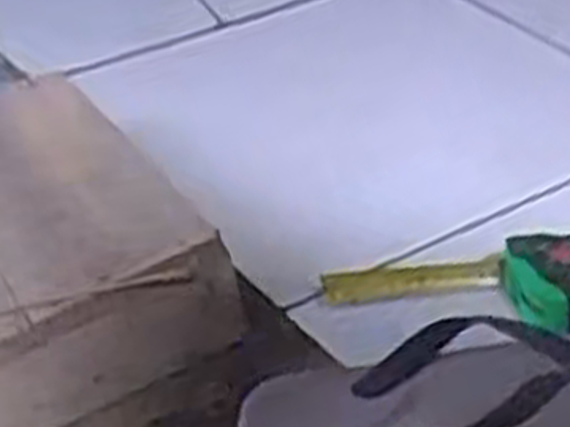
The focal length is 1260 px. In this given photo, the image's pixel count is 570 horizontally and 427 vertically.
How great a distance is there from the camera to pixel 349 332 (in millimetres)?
807

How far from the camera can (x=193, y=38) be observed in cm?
111.1

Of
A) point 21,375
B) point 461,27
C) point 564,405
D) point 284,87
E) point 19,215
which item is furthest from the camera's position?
point 461,27

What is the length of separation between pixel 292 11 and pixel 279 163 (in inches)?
5.59

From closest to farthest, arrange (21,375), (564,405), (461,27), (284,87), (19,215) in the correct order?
(564,405) < (21,375) < (19,215) < (284,87) < (461,27)

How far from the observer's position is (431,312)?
2.702ft

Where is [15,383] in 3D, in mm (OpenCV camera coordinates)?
(-158, 102, 780)

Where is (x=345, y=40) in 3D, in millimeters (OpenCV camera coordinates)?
(56, -156, 1157)

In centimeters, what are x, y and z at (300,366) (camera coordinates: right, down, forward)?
(0.9, 9.2, 76.8)

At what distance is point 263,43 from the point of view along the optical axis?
3.756 feet

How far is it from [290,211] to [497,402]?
0.493 metres

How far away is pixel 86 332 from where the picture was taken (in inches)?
31.04

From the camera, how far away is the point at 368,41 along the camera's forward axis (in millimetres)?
1166

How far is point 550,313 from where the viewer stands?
777mm

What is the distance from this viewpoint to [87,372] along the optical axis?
0.797 metres

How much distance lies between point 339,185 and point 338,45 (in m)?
0.130

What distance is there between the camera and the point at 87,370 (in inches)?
31.37

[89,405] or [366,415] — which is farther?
[89,405]

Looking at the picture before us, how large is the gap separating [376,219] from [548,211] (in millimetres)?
341

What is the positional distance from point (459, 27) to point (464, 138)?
0.367 ft

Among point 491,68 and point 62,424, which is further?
point 491,68

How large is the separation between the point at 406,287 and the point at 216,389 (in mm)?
138
